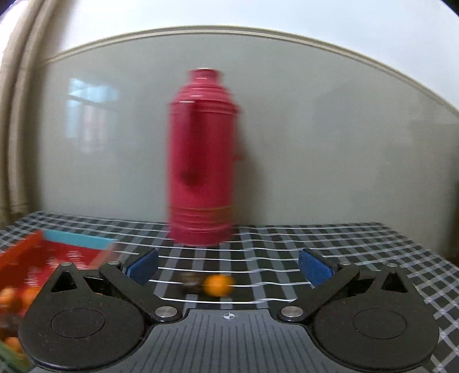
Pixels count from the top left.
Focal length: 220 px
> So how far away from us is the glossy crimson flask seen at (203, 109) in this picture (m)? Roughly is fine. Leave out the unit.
0.36
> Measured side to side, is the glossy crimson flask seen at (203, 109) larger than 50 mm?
yep
